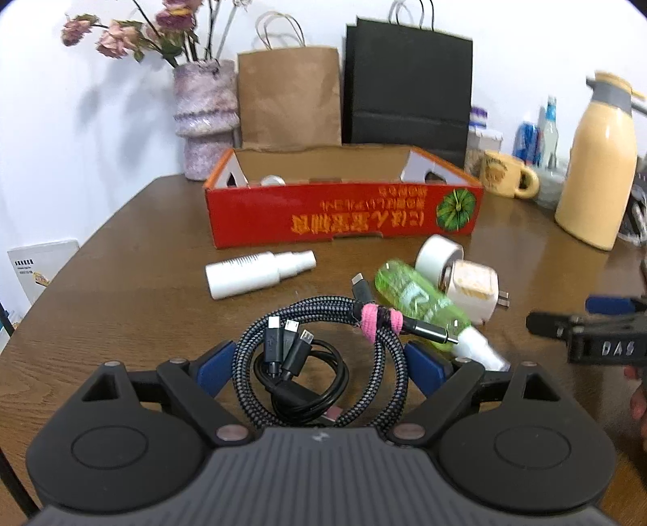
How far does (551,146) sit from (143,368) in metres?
0.990

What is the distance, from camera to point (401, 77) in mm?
480

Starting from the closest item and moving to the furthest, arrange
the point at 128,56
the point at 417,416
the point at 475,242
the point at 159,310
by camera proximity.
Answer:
the point at 417,416 < the point at 159,310 < the point at 475,242 < the point at 128,56

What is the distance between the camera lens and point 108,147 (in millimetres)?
574

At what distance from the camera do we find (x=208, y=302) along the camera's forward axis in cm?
24.8

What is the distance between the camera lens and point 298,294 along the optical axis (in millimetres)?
259

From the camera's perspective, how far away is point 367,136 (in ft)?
1.769

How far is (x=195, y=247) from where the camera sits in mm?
328

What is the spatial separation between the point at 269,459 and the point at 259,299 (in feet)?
0.680

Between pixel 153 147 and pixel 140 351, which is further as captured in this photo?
pixel 153 147

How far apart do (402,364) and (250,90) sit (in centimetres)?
59.5

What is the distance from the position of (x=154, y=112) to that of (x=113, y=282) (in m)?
0.503

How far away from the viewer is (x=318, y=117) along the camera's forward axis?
54.9 cm

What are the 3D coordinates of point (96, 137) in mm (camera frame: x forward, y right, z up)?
(552, -573, 335)

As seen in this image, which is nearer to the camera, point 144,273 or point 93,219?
point 144,273

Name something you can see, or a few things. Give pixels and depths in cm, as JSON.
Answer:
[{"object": "wooden table", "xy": [121, 307], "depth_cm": 23.6}]

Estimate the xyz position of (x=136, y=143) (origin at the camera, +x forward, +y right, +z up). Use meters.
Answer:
(0.584, -0.451, 0.306)

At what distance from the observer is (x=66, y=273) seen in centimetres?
27.8
